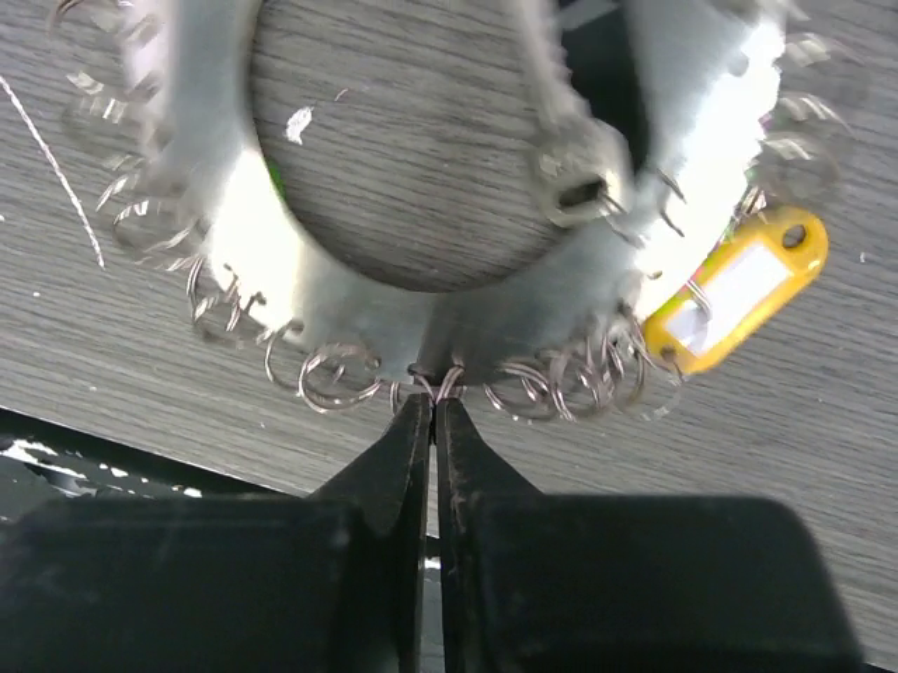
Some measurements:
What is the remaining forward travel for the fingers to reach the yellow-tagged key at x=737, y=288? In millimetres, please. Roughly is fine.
8 mm.
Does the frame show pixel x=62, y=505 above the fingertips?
No.
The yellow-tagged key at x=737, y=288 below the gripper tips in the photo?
No.
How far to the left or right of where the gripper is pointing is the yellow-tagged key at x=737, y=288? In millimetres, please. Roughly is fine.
Right 70 mm.
